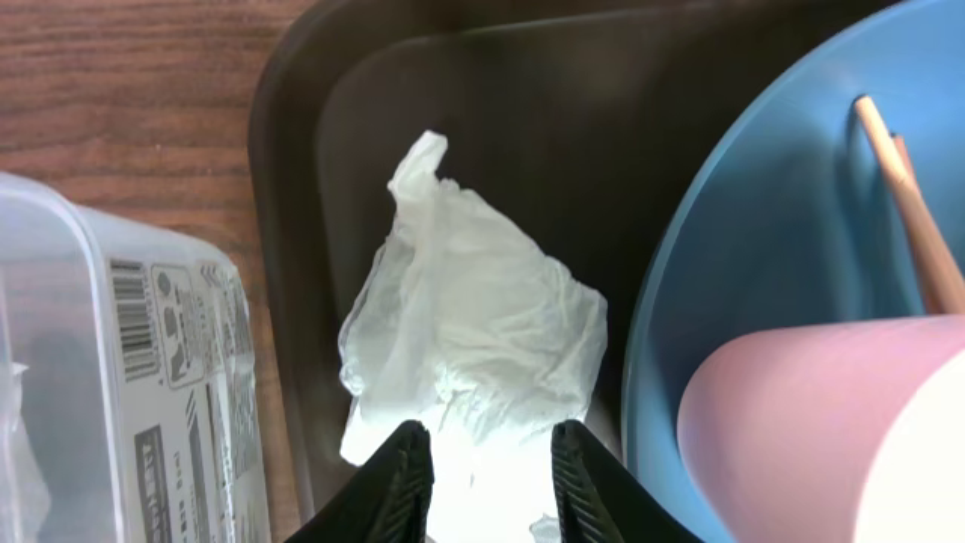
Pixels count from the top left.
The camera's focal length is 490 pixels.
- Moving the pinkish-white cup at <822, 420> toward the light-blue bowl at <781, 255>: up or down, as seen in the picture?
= up
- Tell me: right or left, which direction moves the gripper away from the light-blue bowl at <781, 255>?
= left
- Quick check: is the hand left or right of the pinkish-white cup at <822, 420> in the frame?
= left
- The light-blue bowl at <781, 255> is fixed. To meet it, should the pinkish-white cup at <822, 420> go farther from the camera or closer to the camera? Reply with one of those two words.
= farther
